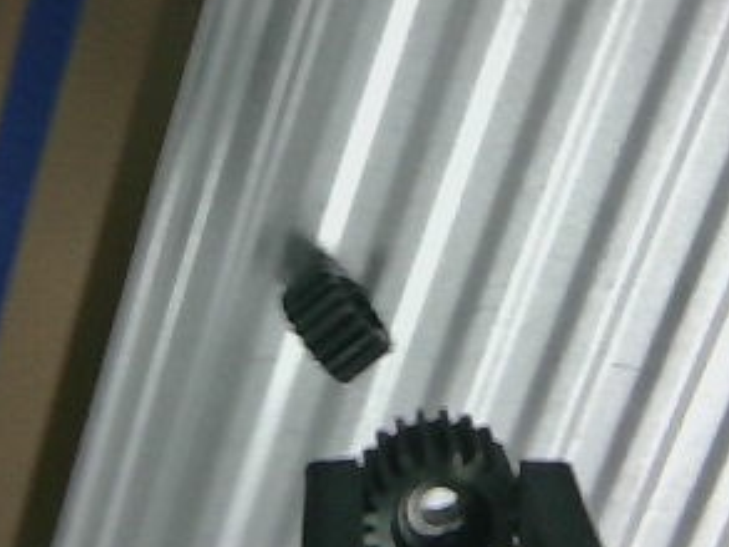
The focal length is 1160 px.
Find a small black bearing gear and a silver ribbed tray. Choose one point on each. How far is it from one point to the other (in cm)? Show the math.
Small black bearing gear: pixel (439, 478), depth ≈ 14.9 cm
Silver ribbed tray: pixel (677, 6), depth ≈ 21.8 cm
Gap in the image plane ≈ 8.4 cm
Depth gap = 21.8 - 14.9 = 6.9 cm
Straight-line distance = √(gap in the image plane² + depth gap²) = √(8.4² + 6.9²) = 10.9 cm
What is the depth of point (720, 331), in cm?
23.3
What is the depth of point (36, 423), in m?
0.24
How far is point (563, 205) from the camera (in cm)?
22.7
